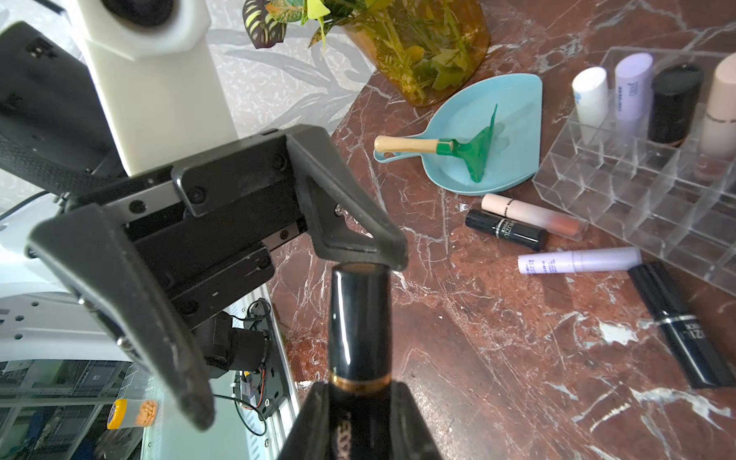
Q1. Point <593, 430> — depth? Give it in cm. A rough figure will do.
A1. ~21 centimeters

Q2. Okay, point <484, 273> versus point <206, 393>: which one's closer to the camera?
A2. Point <206, 393>

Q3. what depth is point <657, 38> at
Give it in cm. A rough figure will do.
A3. ~27 centimeters

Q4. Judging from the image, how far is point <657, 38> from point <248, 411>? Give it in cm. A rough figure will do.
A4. ~68 centimeters

